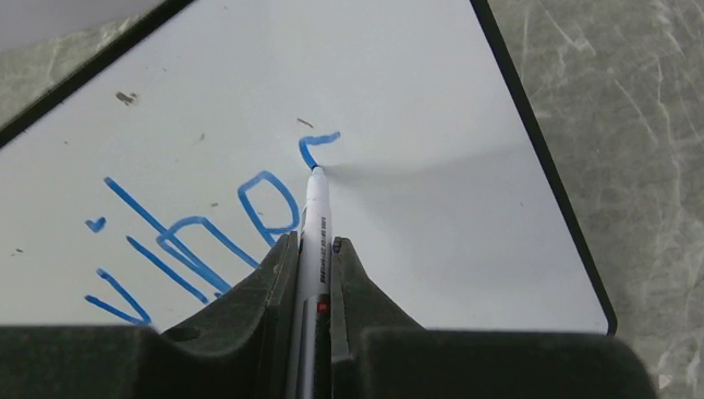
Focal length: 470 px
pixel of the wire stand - Not found.
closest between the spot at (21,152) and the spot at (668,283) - The spot at (21,152).
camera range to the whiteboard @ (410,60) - 164mm.
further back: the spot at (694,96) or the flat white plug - Not in view.
